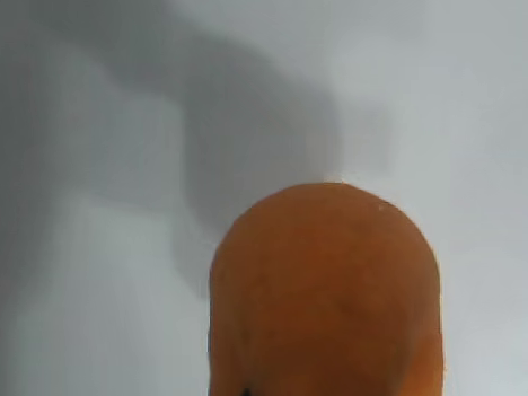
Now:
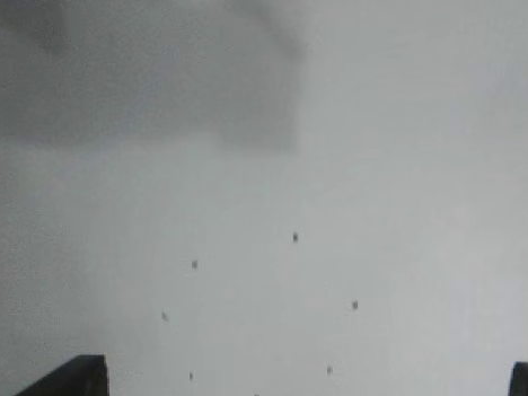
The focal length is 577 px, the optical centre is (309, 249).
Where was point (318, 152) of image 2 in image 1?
[412, 126]
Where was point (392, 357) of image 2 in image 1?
[479, 379]
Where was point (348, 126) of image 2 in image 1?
[450, 97]
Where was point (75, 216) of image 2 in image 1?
[126, 180]
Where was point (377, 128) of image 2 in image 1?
[486, 101]
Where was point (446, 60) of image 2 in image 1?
out of view
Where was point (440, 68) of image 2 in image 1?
out of view
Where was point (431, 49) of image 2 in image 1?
out of view
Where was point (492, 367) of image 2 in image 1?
out of view
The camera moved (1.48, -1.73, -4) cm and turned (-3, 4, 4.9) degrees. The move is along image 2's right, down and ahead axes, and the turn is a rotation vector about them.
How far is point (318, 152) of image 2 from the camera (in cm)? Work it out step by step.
Same point in image 1: (412, 126)
Lens distortion: small
With the camera's turn undone = (412, 126) rotated by (3, -4, -4.9) degrees = (360, 89)
Parallax in y = 89 - 152 = -63 px
Pixels from centre = 89 - 249 = -160 px
Depth = (focal length * move down - pixels from centre * move ahead) / parallax = (577 * (-1.73) - (-160) * (-4)) / (-63) = (-998.21 - 640) / (-63) = -1638.21 / (-63) = 26.0 cm
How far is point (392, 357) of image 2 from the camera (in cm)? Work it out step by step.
Same point in image 1: (479, 379)
Lens distortion: small
With the camera's turn undone = (479, 379) rotated by (3, -4, -4.9) degrees = (444, 333)
Parallax in x = 444 - 392 = 52 px
Pixels from centre = 444 - 309 = 135 px
Depth = (focal length * move right - pixels from centre * move ahead) / parallax = (577 * 1.48 - 135 * (-4)) / 52 = (853.96 - (-540)) / 52 = 1393.96 / 52 = 26.8 cm
